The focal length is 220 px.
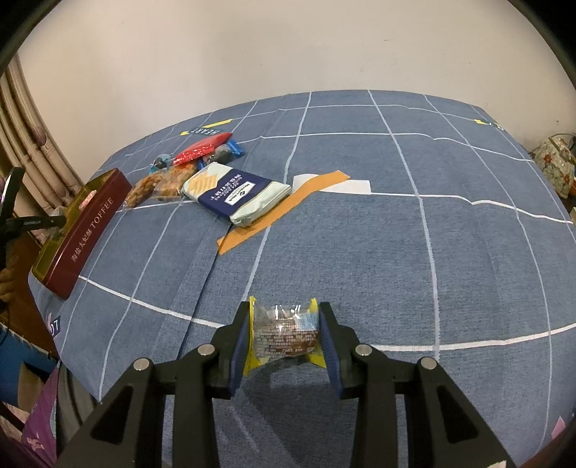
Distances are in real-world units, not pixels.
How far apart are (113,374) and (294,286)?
175 mm

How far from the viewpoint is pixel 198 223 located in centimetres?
20.7

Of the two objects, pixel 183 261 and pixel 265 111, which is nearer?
pixel 183 261

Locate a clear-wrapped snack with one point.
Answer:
(284,333)

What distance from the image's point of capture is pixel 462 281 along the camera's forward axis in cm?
11.4

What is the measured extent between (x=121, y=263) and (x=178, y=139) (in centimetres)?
33.8

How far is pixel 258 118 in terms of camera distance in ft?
1.159

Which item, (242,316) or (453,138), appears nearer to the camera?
(242,316)

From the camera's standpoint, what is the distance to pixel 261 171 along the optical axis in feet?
0.767

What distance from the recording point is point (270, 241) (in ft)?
0.565

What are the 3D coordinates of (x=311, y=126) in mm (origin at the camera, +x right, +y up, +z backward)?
(40, 179, -286)

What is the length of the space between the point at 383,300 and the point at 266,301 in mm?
74

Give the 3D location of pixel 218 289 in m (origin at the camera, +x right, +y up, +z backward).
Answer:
(-0.048, -0.030, -0.156)

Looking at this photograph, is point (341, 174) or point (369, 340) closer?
point (369, 340)

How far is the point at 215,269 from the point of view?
0.550 ft

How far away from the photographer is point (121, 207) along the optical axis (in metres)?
0.291

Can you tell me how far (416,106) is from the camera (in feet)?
0.943

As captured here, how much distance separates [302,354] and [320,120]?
31.5 cm
